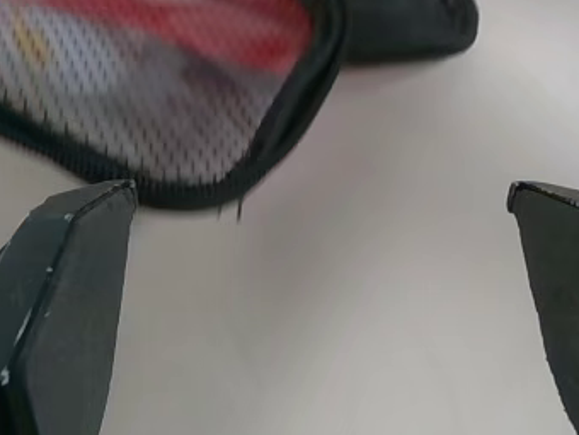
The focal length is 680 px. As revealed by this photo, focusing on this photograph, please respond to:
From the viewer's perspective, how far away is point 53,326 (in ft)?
0.220

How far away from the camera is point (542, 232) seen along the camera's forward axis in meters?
0.098

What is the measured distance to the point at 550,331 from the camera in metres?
0.094

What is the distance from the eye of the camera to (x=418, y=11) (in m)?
0.293

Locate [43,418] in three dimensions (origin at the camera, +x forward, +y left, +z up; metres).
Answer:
(0.065, 0.023, -0.019)

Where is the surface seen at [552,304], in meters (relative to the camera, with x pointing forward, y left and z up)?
(0.094, -0.036, -0.012)

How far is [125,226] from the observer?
0.323ft

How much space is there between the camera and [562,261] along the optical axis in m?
0.091

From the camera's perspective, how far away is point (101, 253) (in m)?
0.085

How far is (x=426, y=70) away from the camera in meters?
0.289

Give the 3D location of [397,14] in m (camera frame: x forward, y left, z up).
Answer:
(0.290, -0.047, 0.089)

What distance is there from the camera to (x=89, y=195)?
0.287 ft
